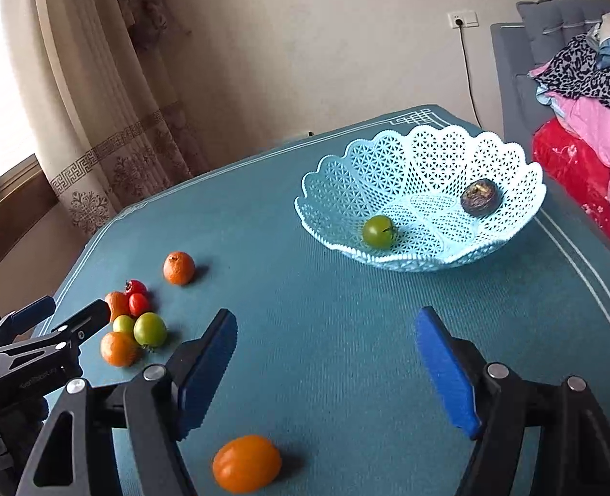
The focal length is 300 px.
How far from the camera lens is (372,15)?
108.8 centimetres

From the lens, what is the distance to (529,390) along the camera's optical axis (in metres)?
0.059

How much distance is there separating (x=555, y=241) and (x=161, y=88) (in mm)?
1585

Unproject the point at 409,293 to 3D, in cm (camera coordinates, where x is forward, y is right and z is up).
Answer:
(21.7, 8.0, -3.6)

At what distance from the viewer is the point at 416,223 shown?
0.263 m

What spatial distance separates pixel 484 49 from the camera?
1125 millimetres

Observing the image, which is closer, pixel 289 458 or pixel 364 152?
pixel 289 458

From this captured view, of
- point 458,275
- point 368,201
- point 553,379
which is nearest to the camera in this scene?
point 553,379

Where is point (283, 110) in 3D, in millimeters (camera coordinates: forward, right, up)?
(1400, -118, 698)

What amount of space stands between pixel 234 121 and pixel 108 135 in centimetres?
80.5

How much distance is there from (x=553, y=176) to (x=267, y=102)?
4.848 feet

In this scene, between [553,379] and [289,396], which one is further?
[289,396]

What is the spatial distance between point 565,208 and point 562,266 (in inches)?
3.29

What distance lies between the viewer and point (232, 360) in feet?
0.747

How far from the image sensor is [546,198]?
0.230m

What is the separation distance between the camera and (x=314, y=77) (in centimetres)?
129.5

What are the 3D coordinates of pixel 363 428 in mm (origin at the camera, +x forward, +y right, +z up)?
(155, 33, -110)

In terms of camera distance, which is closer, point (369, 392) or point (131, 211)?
point (369, 392)

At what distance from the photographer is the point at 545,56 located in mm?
902

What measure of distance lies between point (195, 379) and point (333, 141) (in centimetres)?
50.0

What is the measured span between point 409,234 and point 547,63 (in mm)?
1550

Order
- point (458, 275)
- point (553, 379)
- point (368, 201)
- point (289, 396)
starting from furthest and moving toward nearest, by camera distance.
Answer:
point (368, 201) → point (458, 275) → point (289, 396) → point (553, 379)

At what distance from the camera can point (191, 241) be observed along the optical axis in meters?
0.398
